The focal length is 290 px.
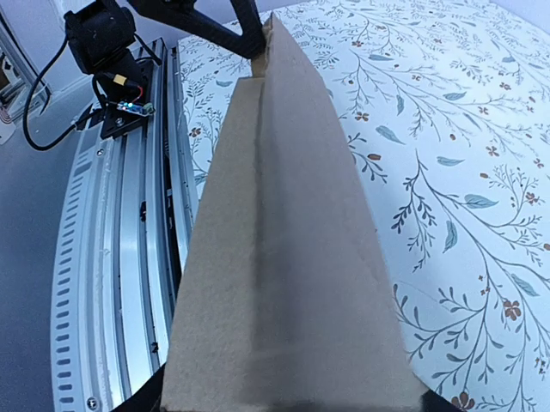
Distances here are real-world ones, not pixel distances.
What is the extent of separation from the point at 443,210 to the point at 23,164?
58.0 centimetres

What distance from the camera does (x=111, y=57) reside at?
30.8 cm

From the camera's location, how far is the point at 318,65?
0.33 meters

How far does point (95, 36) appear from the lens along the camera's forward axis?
0.867ft

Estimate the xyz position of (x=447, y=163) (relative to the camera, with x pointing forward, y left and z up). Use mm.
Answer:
(221, -147, 35)

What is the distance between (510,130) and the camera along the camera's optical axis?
0.746 ft

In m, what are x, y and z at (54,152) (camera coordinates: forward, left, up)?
(0.350, 0.334, 0.078)

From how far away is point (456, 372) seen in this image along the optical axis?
13.5 centimetres

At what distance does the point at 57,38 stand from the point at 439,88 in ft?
2.27

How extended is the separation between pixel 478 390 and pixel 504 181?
170 millimetres

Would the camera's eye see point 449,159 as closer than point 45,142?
Yes

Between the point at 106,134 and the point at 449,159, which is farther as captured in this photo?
the point at 106,134

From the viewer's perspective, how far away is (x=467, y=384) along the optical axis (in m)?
0.13

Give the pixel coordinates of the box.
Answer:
(288,258)

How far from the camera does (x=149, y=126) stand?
1.068ft

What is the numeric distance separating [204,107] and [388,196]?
8.94 inches

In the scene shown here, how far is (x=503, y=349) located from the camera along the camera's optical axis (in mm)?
133

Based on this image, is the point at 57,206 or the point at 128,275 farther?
the point at 57,206
